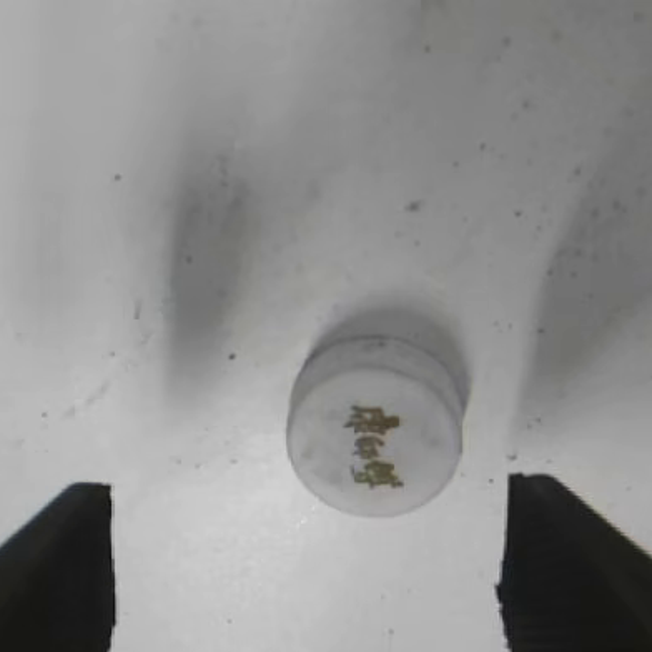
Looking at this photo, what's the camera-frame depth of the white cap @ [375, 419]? 12.9 centimeters.
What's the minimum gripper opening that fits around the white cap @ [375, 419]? 2.8 centimeters.
